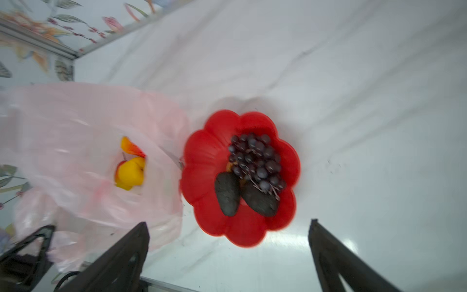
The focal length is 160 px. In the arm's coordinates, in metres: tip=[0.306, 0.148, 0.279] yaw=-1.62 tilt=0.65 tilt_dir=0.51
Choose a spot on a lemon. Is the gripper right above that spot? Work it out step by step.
Lemon: at (130, 174)
Going straight down, the gripper lands at: (272, 181)
Error right in the picture ≈ -0.350 m
Error up in the picture ≈ -0.007 m (measured parallel to the ground, though from here the point appears above the landing spot)
Picture right, in the arm's axes = (cos(yaw), sin(yaw)) = (cos(-1.62), sin(-1.62)) = (-0.049, -0.999)
Picture up, in the arm's axes = (-sin(yaw), cos(yaw)) = (0.999, -0.049)
Move = error right × picture right + error up × picture up = -0.350 × (-0.049, -0.999) + (-0.007) × (0.999, -0.049) = (0.010, 0.350) m
Goal = tip + move = (0.306, 0.148) + (0.010, 0.350) = (0.316, 0.498) m
Length of the move = √(0.010² + 0.350²) = 0.350 m
Lined up (within 0.02 m)? 0.350 ≥ 0.02, so no
